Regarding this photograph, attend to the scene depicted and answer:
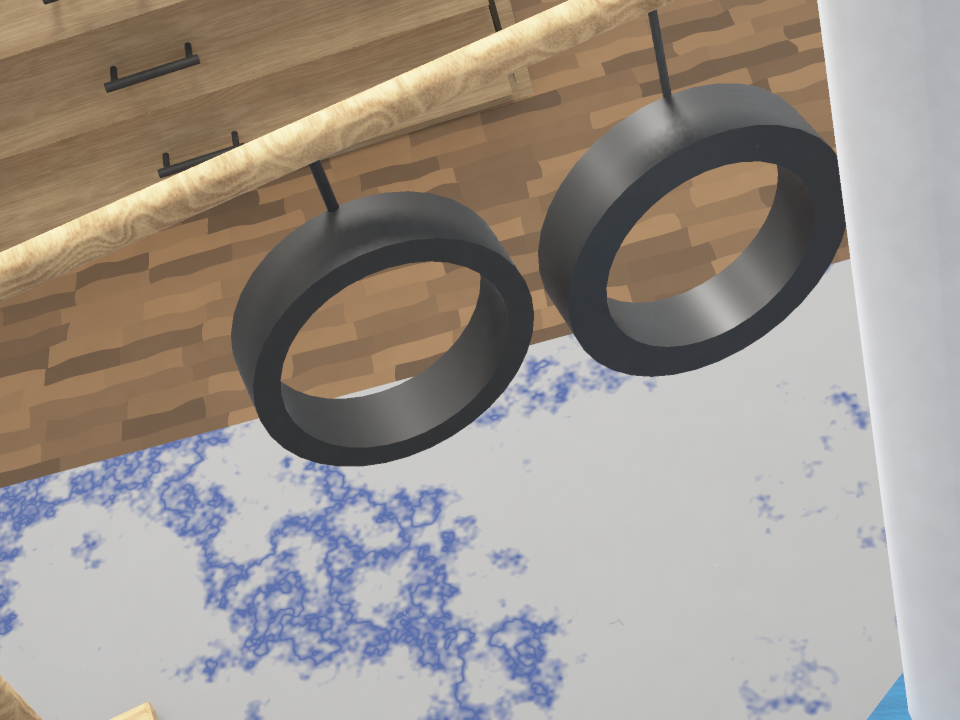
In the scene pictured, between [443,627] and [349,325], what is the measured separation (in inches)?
40.30

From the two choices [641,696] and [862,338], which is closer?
[862,338]

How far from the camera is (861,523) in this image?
72.0 cm

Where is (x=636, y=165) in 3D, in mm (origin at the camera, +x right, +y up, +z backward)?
(48, 59, -477)

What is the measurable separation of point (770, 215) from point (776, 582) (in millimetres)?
228

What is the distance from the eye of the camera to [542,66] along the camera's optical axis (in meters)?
1.946

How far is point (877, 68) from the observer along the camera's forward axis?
249 mm

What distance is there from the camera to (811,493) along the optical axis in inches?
28.99

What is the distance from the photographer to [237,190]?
444 millimetres

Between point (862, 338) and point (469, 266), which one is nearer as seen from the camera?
point (862, 338)

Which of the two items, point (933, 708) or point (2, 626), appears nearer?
point (933, 708)

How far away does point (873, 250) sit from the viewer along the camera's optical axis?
0.285 m

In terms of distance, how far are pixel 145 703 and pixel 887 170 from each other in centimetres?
55.4

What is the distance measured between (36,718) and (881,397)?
0.376 m

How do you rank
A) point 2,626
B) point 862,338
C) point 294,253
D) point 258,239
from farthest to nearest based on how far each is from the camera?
point 258,239 → point 2,626 → point 294,253 → point 862,338

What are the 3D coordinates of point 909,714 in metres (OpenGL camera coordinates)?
(0.122, -0.100, -0.443)

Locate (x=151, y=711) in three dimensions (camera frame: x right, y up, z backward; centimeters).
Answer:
(-15.3, -16.4, -73.1)

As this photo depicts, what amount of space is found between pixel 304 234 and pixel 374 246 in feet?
0.081

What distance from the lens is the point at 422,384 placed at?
530 millimetres

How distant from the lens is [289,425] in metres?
0.489

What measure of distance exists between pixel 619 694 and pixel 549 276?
10.08 inches

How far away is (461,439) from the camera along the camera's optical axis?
80.4 cm

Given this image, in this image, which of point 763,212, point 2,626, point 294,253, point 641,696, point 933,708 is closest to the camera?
point 933,708
